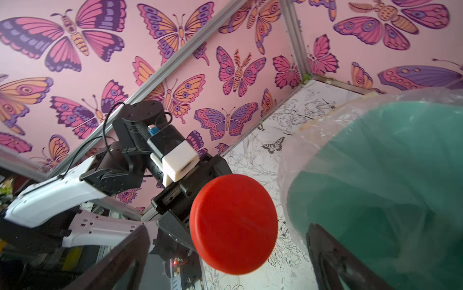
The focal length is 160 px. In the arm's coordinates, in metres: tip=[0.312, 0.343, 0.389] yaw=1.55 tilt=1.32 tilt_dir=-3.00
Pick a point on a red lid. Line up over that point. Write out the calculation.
Red lid: pixel (234, 219)
Spot straight below the gripper: (247, 247)
Gap right in the image ≈ -0.001 m
Gap up in the image ≈ 0.012 m
Image right, in the arm's axes = (cos(yaw), sin(yaw)) = (cos(1.55), sin(1.55)) = (0.021, 1.000)
Image up, in the arm's axes = (-sin(yaw), cos(yaw)) = (-1.000, 0.021)
Move = gap right × image right + gap up × image up = -0.001 × (0.021, 1.000) + 0.012 × (-1.000, 0.021) = (-0.012, -0.001) m
Target = tip + move = (0.312, 0.343) + (-0.012, -0.001) = (0.300, 0.342) m
Length of the move = √((-0.012)² + (-0.001)²) = 0.012 m
Already lined up (within 0.02 m)? 0.012 < 0.02, so yes
